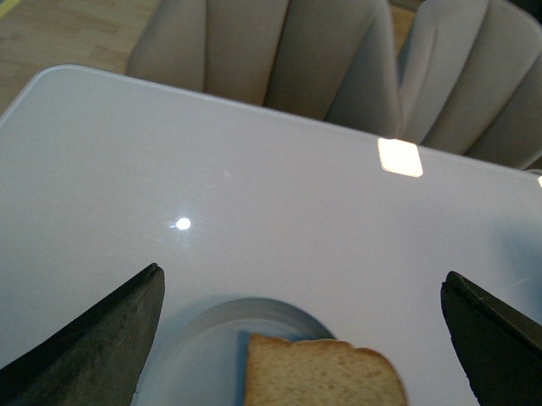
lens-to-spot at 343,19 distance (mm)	573
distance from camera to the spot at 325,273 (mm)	411
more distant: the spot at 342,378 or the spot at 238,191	spot at 238,191
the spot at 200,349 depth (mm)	307
